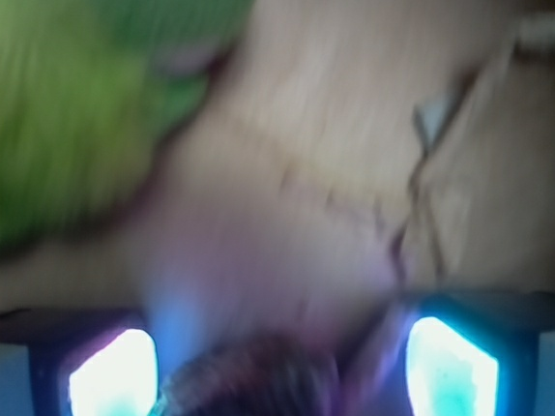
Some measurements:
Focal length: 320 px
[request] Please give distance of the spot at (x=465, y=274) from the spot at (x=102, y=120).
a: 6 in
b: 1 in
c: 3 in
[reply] c
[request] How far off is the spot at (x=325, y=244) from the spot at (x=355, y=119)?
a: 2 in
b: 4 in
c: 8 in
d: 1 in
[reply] d
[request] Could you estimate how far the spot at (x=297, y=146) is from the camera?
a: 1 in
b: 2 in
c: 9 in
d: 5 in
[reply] b
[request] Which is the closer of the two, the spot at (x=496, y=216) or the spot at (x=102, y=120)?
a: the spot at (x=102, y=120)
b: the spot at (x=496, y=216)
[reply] a
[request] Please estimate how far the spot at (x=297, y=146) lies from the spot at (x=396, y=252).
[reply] 1 in
